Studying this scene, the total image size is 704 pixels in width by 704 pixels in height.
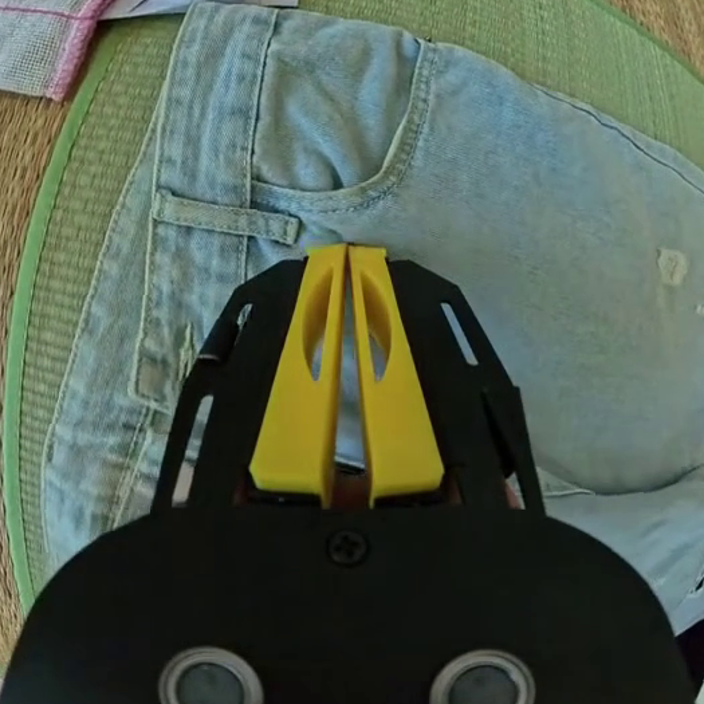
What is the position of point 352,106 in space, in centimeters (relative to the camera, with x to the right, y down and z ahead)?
(0.0, -14.0, 18.7)

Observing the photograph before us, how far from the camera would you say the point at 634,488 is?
0.948 feet

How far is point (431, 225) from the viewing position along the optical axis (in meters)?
0.209

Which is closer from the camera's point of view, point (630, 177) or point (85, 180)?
point (85, 180)

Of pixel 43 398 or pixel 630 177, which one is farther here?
pixel 630 177

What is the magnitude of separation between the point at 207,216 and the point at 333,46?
0.130 meters

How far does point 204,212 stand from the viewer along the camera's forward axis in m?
0.178

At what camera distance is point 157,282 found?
0.181m

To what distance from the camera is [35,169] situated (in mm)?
166

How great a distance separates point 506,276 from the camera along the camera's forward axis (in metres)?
0.227

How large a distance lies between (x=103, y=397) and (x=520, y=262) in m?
0.264

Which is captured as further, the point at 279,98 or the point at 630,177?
the point at 630,177

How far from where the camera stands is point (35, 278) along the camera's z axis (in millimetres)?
173

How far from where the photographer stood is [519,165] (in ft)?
0.718

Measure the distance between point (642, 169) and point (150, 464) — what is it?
0.425m

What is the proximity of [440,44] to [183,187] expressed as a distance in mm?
196

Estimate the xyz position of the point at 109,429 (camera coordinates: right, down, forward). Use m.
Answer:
(-0.131, 0.048, 0.183)

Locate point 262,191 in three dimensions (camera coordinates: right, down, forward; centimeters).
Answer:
(-4.8, -8.4, 18.4)

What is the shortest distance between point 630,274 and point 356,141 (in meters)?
0.243

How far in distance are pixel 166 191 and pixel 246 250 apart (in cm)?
5.5

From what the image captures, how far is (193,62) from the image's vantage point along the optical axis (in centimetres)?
16.1
